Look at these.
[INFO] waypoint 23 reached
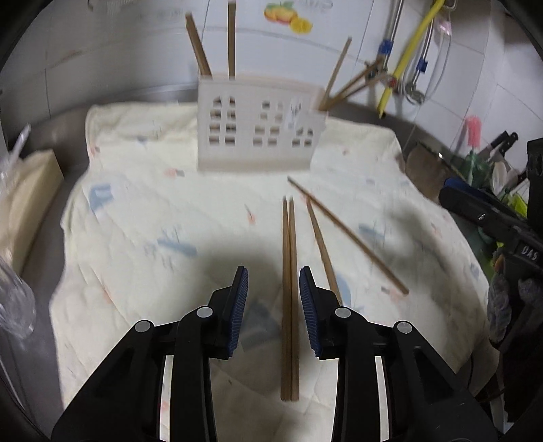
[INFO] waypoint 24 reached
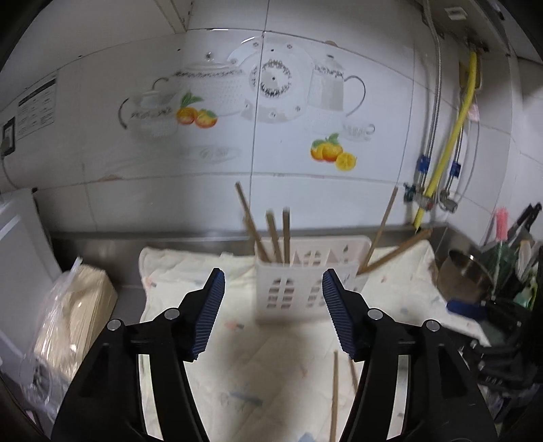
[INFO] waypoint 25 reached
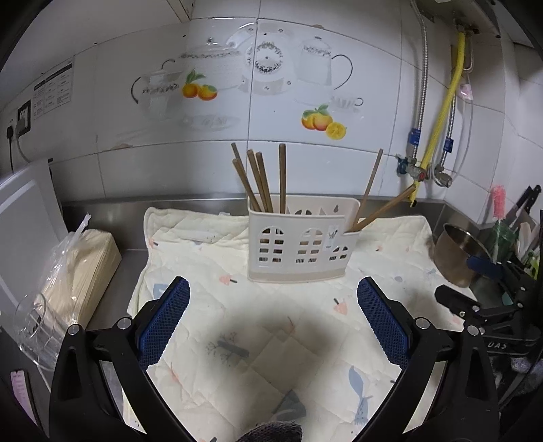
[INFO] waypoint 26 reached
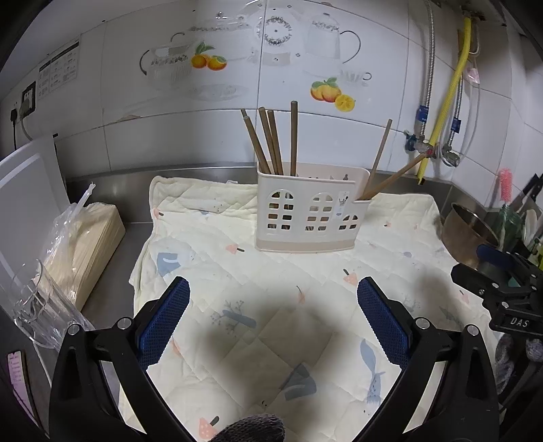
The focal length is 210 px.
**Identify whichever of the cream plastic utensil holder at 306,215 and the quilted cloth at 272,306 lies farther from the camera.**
The cream plastic utensil holder is more distant.

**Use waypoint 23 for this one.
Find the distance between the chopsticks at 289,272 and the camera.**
It's roughly 20.7 centimetres from the lens.

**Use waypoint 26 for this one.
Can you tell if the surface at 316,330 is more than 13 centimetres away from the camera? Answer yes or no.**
Yes.

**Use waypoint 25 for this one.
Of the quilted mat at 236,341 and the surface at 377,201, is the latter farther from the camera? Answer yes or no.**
Yes.

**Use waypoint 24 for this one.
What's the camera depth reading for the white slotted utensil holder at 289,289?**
Depth: 28.9 centimetres.

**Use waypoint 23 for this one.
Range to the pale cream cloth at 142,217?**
Looks like 21.6 centimetres.

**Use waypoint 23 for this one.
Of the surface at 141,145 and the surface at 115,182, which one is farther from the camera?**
My answer is the surface at 141,145.

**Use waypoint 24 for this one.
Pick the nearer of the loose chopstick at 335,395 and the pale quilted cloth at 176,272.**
Looks like the loose chopstick.

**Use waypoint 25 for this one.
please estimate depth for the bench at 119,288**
Its depth is about 30.4 centimetres.

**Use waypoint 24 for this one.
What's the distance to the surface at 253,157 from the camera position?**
Looks like 33.1 centimetres.

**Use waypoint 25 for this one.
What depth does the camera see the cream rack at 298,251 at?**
Close to 33.3 centimetres.

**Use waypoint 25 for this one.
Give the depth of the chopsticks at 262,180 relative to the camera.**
About 24.7 centimetres from the camera.

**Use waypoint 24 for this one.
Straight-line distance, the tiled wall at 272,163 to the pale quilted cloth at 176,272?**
Looks like 25.5 centimetres.

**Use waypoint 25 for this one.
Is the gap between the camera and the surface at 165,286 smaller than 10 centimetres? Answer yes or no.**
No.

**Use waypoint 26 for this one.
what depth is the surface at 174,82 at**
About 28.8 centimetres.

